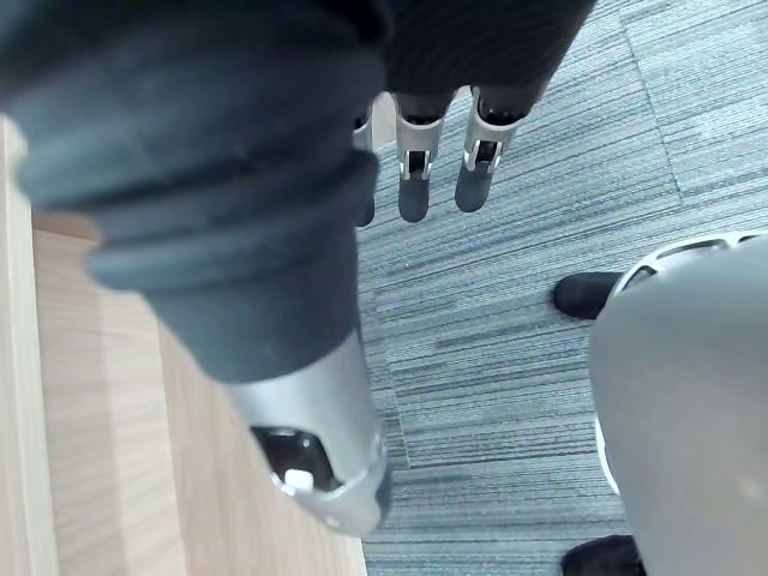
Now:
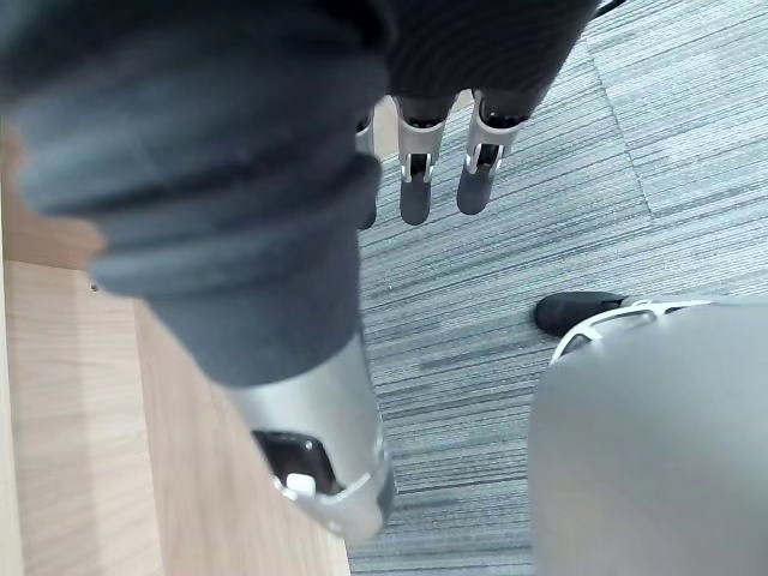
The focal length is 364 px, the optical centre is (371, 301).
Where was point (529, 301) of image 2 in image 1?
[549, 281]
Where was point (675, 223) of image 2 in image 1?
[704, 203]
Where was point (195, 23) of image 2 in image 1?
on the gripper
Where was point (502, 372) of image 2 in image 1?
[518, 352]
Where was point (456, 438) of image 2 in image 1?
[470, 416]
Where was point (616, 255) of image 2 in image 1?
[641, 234]
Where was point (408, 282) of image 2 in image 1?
[426, 260]
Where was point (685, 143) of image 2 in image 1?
[718, 120]
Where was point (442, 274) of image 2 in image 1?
[460, 252]
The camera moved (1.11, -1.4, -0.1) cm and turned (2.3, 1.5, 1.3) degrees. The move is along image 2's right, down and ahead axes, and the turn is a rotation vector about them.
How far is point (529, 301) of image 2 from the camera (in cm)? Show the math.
Same point in image 1: (549, 281)
Lens distortion: small
Without the rotation = (549, 281) rotated by (-2.3, -1.5, -1.3) degrees = (537, 292)
Parallax in y = 292 − 301 = -9 px, too small to triangulate
Depth ≈ 56.6 cm
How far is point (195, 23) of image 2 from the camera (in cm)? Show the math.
Same point in image 1: it moves with the camera, so can't triangulate
Depth ≈ 3.7 cm
